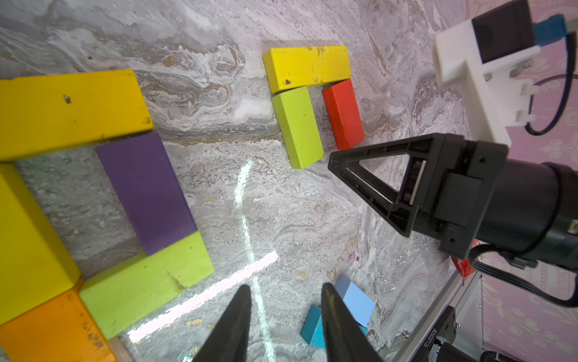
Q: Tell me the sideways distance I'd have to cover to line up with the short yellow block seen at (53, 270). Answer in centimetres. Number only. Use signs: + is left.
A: 10.9
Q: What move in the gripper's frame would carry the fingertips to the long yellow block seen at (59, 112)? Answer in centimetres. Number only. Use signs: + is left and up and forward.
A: (10.5, 7.1, 3.3)
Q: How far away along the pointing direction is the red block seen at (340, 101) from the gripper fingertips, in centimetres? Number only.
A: 14.3
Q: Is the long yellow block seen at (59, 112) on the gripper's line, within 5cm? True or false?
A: False.
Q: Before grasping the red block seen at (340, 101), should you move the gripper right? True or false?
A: True.
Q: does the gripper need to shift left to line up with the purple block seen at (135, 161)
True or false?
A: True.
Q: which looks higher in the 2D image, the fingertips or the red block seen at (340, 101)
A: The red block seen at (340, 101).
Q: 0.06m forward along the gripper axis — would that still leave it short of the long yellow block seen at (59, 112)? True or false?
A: False.
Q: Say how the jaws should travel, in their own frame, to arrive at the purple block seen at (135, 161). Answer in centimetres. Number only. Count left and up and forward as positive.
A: (8.2, 4.6, 3.9)
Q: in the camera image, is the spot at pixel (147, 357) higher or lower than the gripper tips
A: Lower.
